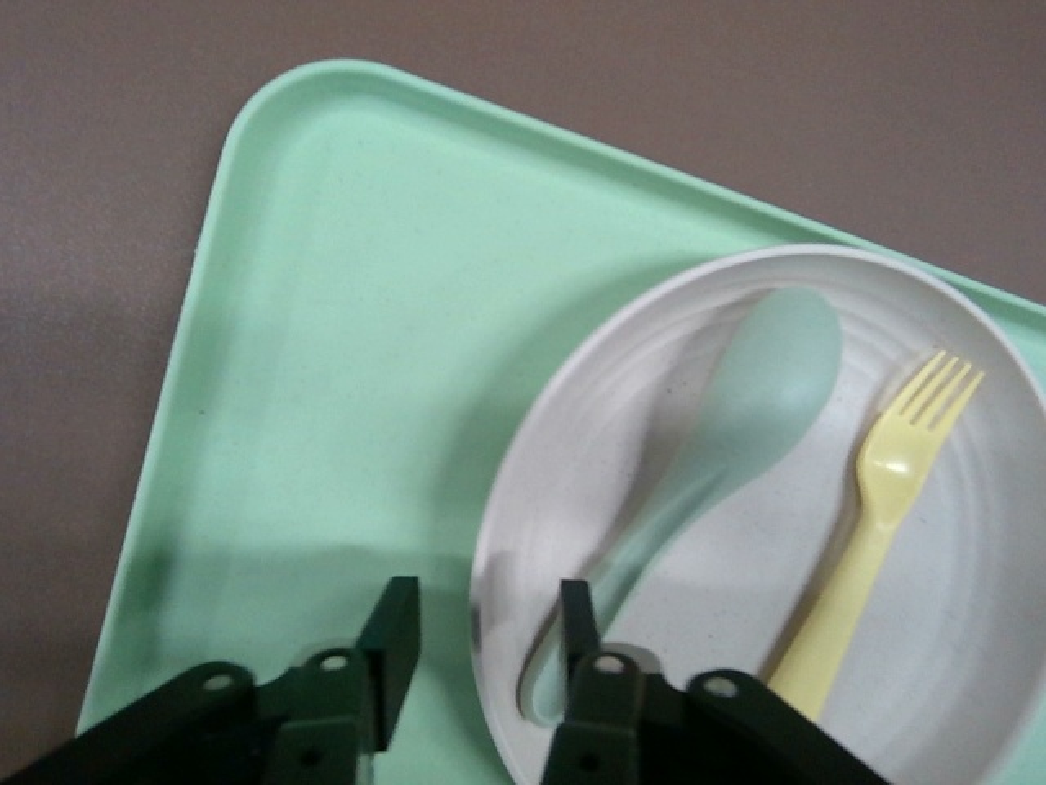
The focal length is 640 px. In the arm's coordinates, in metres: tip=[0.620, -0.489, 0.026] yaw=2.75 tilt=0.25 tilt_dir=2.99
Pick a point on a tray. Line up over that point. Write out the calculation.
Tray: at (415, 244)
Where the gripper would land: (488, 639)
Gap right in the picture ≈ -0.014 m
Gap up in the picture ≈ 0.106 m
Picture right, in the arm's axes = (cos(yaw), sin(yaw)) = (cos(2.75), sin(2.75)) = (-0.924, 0.382)
Picture up, in the arm's axes = (-sin(yaw), cos(yaw)) = (-0.382, -0.924)
Move = gap right · picture right + gap up · picture up = -0.014 · (-0.924, 0.382) + 0.106 · (-0.382, -0.924) = (-0.028, -0.103) m
Goal = tip + move = (0.620, -0.489) + (-0.028, -0.103) = (0.592, -0.592) m
Distance to move = √((-0.028)² + (-0.103)²) = 0.107 m
Lined up to begin with (within 0.02 m)? 0.107 ≥ 0.02, so no
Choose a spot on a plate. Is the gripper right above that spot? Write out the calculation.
Plate: at (938, 686)
Where the gripper would land: (488, 639)
Gap right in the picture ≈ 0.157 m
Gap up in the picture ≈ -0.040 m
Picture right, in the arm's axes = (cos(yaw), sin(yaw)) = (cos(2.75), sin(2.75)) = (-0.924, 0.382)
Picture up, in the arm's axes = (-sin(yaw), cos(yaw)) = (-0.382, -0.924)
Move = gap right · picture right + gap up · picture up = 0.157 · (-0.924, 0.382) + (-0.040) · (-0.382, -0.924) = (-0.130, 0.097) m
Goal = tip + move = (0.620, -0.489) + (-0.130, 0.097) = (0.490, -0.392) m
Distance to move = √((-0.130)² + 0.097²) = 0.162 m
Lined up (within 0.02 m)? 0.162 ≥ 0.02, so no
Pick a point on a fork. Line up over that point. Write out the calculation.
Fork: at (909, 432)
Where the gripper would land: (488, 639)
Gap right in the picture ≈ 0.140 m
Gap up in the picture ≈ 0.048 m
Picture right, in the arm's axes = (cos(yaw), sin(yaw)) = (cos(2.75), sin(2.75)) = (-0.924, 0.382)
Picture up, in the arm's axes = (-sin(yaw), cos(yaw)) = (-0.382, -0.924)
Move = gap right · picture right + gap up · picture up = 0.140 · (-0.924, 0.382) + 0.048 · (-0.382, -0.924) = (-0.148, 0.009) m
Goal = tip + move = (0.620, -0.489) + (-0.148, 0.009) = (0.472, -0.480) m
Distance to move = √((-0.148)² + 0.009²) = 0.148 m
Lined up to begin with (within 0.02 m)? 0.148 ≥ 0.02, so no
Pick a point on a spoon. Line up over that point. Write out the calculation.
Spoon: at (772, 383)
Where the gripper would land: (488, 639)
Gap right in the picture ≈ 0.084 m
Gap up in the picture ≈ 0.065 m
Picture right, in the arm's axes = (cos(yaw), sin(yaw)) = (cos(2.75), sin(2.75)) = (-0.924, 0.382)
Picture up, in the arm's axes = (-sin(yaw), cos(yaw)) = (-0.382, -0.924)
Move = gap right · picture right + gap up · picture up = 0.084 · (-0.924, 0.382) + 0.065 · (-0.382, -0.924) = (-0.102, -0.028) m
Goal = tip + move = (0.620, -0.489) + (-0.102, -0.028) = (0.518, -0.517) m
Distance to move = √((-0.102)² + (-0.028)²) = 0.106 m
Lined up to begin with (within 0.02 m)? 0.106 ≥ 0.02, so no
